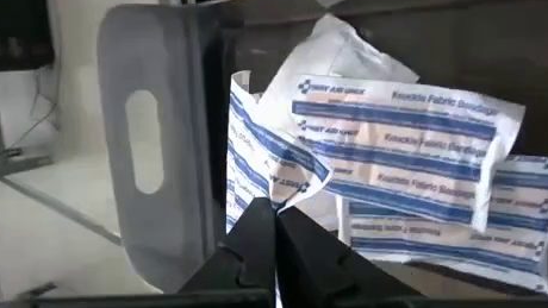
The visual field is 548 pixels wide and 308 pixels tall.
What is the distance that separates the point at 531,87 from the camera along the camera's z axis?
14.8 centimetres

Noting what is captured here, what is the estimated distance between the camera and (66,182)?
251.8 centimetres

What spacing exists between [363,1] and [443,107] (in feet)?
0.20

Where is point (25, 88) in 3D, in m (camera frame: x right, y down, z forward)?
(-1.719, -0.453, 2.520)

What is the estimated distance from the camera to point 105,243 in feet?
7.66

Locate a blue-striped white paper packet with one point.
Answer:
(269, 175)

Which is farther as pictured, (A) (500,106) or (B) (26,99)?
(B) (26,99)

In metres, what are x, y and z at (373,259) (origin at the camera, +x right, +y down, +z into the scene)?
(0.046, 0.050, 0.187)

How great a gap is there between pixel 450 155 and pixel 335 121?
0.155ft

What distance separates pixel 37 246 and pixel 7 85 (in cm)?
145.5

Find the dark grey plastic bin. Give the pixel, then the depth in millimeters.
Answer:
(135, 146), 203 millimeters

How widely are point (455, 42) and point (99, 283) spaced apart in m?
2.82

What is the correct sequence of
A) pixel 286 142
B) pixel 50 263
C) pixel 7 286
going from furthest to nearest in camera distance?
pixel 7 286 → pixel 50 263 → pixel 286 142

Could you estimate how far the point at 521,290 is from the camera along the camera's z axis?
0.16m

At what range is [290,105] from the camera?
0.569ft

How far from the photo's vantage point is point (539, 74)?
14.6 centimetres

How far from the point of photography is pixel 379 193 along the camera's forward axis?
6.84 inches

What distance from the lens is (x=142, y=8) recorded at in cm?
17.9
